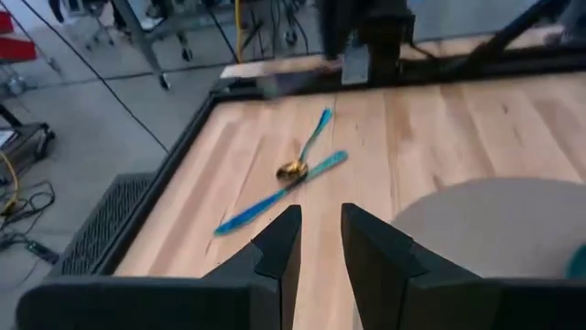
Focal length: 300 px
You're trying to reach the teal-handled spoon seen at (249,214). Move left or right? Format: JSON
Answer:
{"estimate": "left"}
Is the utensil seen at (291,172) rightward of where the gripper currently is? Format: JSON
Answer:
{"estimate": false}
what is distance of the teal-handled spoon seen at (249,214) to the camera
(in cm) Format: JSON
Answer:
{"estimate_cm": 42}
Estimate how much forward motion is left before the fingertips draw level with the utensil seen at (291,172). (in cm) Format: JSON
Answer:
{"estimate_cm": 33}
